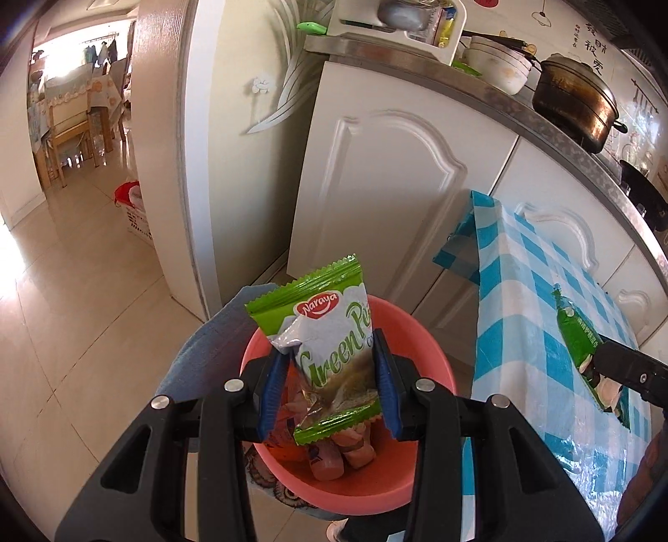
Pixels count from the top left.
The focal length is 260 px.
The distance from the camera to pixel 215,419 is 6 centimeters.
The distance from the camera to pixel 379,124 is 43 centimeters.
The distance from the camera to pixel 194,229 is 42 centimeters.
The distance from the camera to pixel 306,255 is 74 centimeters.
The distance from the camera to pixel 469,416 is 6 centimeters.
